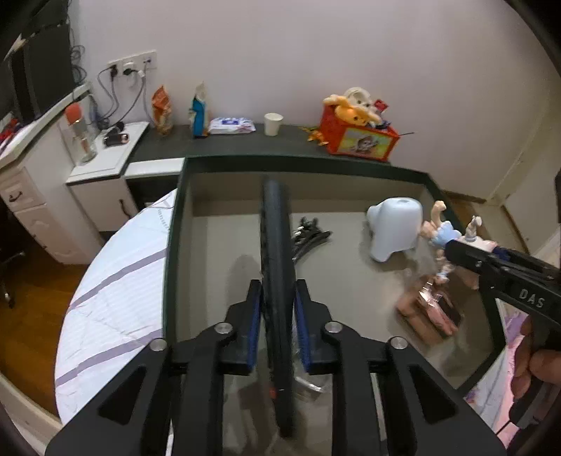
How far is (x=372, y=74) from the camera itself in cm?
75.7

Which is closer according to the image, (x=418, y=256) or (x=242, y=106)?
(x=418, y=256)

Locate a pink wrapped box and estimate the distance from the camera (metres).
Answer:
(430, 312), 0.131 metres

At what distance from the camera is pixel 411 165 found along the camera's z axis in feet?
4.200

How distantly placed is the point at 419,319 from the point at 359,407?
0.143 m

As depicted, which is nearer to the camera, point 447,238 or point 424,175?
point 447,238

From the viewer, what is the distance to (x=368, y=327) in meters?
0.155

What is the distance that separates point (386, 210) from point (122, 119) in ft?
3.715

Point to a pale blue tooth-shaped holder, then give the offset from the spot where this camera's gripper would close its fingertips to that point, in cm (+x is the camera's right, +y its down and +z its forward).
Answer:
(394, 228), offset (10.7, -3.7, 4.1)

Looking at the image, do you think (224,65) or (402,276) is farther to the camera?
(224,65)

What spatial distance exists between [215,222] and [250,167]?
5.9cm

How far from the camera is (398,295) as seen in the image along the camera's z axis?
17.6 centimetres

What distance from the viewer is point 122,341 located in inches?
4.67

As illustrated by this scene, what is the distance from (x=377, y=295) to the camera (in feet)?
0.569

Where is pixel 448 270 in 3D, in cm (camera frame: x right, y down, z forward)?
(15.8, 3.7, 14.8)

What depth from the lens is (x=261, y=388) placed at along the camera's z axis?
11.8 cm

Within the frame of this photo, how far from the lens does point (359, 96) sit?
675mm

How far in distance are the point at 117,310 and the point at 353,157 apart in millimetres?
984

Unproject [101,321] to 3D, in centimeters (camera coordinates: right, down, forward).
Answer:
(-14.2, 7.4, 12.2)
